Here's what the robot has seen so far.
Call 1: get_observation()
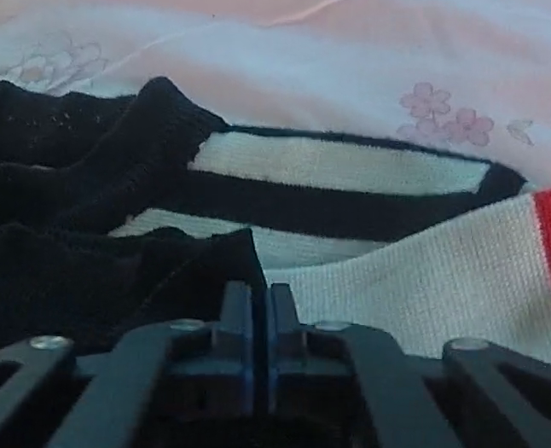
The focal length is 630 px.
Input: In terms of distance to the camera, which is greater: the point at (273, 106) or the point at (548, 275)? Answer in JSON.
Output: {"result": "point at (273, 106)"}
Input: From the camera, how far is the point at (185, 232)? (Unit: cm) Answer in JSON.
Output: {"result_cm": 22.8}
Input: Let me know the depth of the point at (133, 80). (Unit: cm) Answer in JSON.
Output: {"result_cm": 29.6}
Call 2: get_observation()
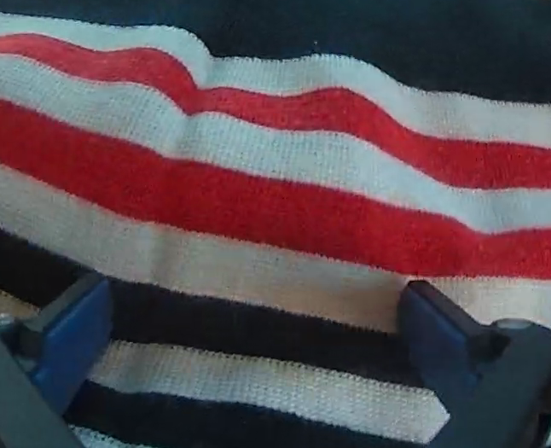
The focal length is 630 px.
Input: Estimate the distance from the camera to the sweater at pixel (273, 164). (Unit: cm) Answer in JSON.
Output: {"result_cm": 16.3}
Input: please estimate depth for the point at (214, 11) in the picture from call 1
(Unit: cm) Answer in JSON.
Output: {"result_cm": 32.5}
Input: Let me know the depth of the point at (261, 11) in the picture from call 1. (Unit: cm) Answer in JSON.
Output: {"result_cm": 31.7}
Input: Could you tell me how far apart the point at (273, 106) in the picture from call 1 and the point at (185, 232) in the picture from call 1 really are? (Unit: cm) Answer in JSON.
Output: {"result_cm": 7.2}
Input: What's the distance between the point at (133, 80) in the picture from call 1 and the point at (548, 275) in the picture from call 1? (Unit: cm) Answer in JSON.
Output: {"result_cm": 21.1}
